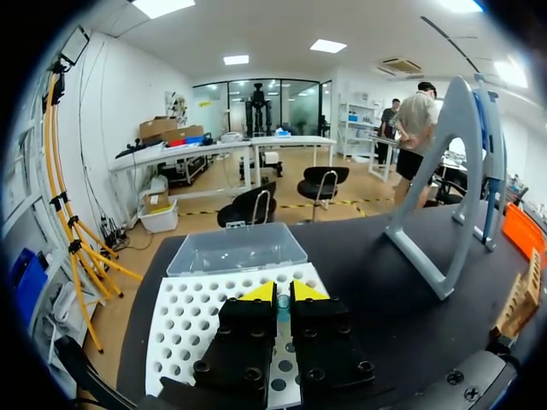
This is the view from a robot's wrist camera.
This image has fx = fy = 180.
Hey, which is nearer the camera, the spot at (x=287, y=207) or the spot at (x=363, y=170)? spot at (x=287, y=207)
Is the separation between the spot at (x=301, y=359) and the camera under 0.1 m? yes
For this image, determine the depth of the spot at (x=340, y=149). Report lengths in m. 4.42
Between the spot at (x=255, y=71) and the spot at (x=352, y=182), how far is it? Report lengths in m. 4.49
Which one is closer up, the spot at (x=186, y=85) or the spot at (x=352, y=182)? spot at (x=352, y=182)
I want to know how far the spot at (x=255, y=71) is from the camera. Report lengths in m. 4.18
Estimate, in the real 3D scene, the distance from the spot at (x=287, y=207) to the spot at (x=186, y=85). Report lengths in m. 4.70
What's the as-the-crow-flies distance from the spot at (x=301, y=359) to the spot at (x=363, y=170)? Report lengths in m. 3.82
